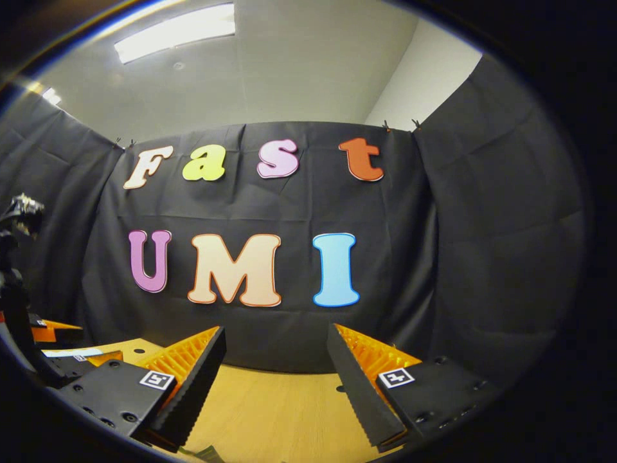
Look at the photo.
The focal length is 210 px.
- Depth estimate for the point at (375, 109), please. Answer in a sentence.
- I'd estimate 195.8 cm.
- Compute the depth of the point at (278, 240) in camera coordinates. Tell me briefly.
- About 80.5 cm.
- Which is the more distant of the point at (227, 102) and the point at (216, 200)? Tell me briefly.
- Probably the point at (227, 102).
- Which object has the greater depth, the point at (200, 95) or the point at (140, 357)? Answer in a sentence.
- That's the point at (200, 95).
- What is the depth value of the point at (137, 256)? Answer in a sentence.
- It's roughly 69.9 cm from the lens.
